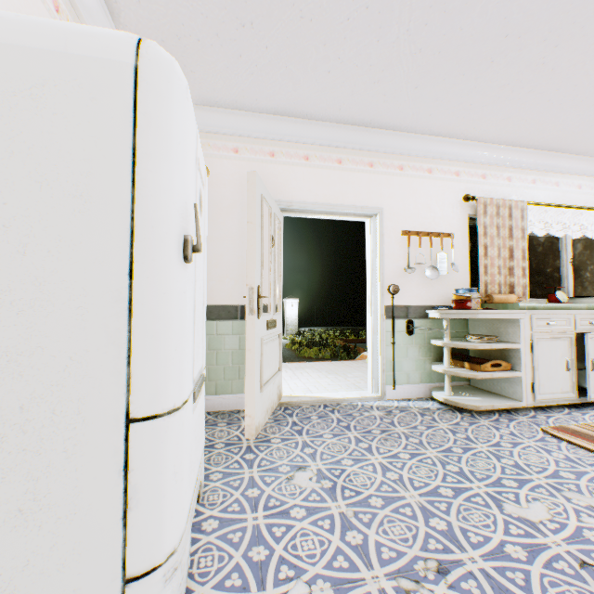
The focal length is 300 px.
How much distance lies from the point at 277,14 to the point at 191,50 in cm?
79

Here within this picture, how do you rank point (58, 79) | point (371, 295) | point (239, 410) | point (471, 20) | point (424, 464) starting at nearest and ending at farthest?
point (58, 79)
point (424, 464)
point (471, 20)
point (239, 410)
point (371, 295)

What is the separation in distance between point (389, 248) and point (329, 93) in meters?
1.77

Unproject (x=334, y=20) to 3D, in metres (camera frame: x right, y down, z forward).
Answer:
(0.28, -2.05, 2.20)

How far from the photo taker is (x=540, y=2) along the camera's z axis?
207 centimetres

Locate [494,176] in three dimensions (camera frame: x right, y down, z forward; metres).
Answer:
(2.65, -1.61, 3.98)

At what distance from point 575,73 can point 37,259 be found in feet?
13.9

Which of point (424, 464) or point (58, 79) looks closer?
point (58, 79)

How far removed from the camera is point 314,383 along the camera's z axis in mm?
4207

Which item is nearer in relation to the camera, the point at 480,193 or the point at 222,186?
the point at 222,186

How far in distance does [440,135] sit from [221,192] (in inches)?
108

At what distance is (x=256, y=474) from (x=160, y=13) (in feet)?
10.8

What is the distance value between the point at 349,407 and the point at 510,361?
180cm

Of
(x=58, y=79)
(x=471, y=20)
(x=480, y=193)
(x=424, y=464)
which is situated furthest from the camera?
(x=480, y=193)

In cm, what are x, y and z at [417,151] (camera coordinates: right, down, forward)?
(150, -182, 371)

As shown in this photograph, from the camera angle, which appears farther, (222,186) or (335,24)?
(222,186)

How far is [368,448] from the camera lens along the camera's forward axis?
2273 millimetres

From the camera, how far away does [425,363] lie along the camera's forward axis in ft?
12.0

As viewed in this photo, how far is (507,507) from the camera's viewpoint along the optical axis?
160 centimetres

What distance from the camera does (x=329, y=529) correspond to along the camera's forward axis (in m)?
1.44

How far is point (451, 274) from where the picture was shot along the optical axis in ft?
12.4

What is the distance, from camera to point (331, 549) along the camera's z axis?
1.31 m

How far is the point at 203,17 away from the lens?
218 centimetres
